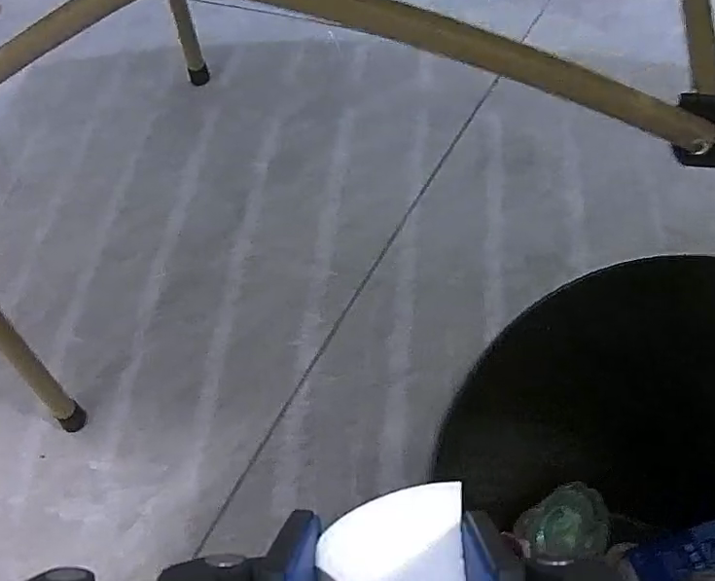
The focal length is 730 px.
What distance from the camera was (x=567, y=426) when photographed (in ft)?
1.193

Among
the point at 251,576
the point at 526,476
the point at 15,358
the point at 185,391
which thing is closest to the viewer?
the point at 251,576

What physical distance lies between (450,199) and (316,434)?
254 mm

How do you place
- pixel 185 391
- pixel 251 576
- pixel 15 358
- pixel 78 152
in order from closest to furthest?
pixel 251 576 < pixel 15 358 < pixel 185 391 < pixel 78 152

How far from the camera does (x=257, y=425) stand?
0.547m

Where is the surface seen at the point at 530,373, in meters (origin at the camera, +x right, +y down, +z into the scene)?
(0.070, 0.033, 0.289)

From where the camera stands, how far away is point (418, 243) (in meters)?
0.633

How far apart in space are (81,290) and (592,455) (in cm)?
47.0

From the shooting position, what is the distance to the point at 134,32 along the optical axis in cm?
88.5

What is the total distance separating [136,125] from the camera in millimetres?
769

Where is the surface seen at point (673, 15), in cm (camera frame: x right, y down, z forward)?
(39.7, -36.1, 82.3)

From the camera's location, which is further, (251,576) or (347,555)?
(347,555)

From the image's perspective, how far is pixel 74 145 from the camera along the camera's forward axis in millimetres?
765

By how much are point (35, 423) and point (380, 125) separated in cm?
43.6

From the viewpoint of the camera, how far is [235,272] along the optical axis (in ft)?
2.080

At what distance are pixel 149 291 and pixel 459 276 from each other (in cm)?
27.2

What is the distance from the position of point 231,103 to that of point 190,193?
0.134m

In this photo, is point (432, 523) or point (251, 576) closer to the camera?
point (251, 576)

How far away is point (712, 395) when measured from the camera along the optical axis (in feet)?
1.076

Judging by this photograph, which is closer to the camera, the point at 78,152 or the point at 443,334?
the point at 443,334

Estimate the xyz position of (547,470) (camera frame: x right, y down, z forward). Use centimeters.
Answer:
(11.1, 10.4, 40.6)

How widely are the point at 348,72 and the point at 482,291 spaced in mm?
325

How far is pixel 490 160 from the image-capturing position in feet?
2.250
